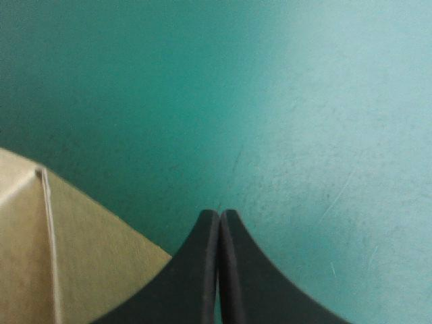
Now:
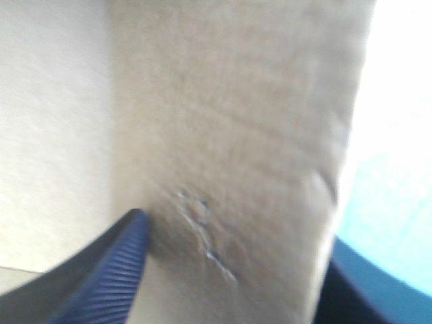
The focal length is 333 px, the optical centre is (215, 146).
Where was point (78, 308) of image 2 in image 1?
on the gripper
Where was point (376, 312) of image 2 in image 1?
on the gripper
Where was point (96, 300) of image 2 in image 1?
on the gripper
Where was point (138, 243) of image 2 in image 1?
on the gripper
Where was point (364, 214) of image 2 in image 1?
[393, 280]
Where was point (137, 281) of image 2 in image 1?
on the gripper
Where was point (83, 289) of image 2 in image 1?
on the gripper
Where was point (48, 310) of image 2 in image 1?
on the gripper
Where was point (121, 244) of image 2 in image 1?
on the gripper
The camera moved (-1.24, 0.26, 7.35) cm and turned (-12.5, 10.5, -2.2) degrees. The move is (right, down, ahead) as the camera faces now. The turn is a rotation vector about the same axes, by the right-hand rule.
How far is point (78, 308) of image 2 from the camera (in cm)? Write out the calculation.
Match in image 1: it moves with the camera, so can't triangulate
Estimated depth ≈ 6.5 cm
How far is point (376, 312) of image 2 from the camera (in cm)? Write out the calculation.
Match in image 1: it moves with the camera, so can't triangulate
Estimated depth ≈ 6.3 cm
